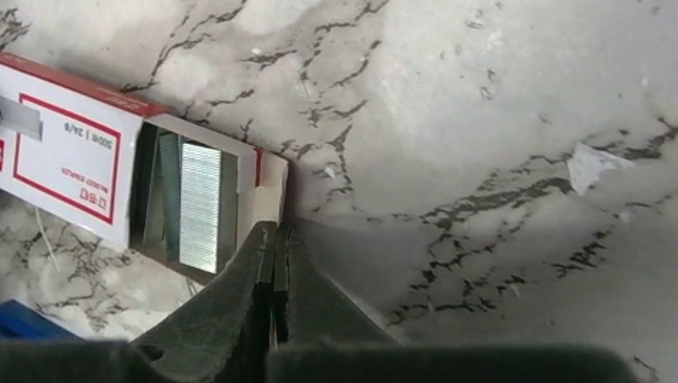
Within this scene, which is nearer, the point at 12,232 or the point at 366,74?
the point at 366,74

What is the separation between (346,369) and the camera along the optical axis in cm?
3.4

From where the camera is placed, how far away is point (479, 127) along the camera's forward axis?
12.1 cm

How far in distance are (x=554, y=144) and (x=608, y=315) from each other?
3.2cm

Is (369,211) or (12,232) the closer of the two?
(369,211)

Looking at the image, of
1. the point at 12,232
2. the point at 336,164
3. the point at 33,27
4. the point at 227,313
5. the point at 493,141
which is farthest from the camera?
the point at 12,232

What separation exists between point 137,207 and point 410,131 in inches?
3.23

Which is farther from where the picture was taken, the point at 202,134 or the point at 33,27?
the point at 33,27

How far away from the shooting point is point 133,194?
0.165 m

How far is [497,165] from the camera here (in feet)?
0.395

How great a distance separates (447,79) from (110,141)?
93 mm

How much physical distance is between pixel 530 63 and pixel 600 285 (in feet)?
0.137

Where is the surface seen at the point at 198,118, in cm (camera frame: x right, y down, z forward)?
(-3.8, -2.0, 16.6)

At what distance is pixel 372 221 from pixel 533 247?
36 mm

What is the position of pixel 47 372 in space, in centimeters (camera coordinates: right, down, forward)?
(-1.6, 1.0, 3.3)

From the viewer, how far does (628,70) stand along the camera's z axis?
0.104 meters

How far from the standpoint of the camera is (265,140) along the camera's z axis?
0.153 meters

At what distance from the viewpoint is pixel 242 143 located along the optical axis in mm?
152

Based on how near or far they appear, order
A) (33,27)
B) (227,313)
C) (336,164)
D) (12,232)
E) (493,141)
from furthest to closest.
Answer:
(12,232) > (33,27) > (336,164) > (493,141) > (227,313)

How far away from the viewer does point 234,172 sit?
154mm

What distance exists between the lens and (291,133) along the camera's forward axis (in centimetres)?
14.8

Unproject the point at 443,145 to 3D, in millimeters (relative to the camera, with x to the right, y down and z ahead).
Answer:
(21, -9, 126)
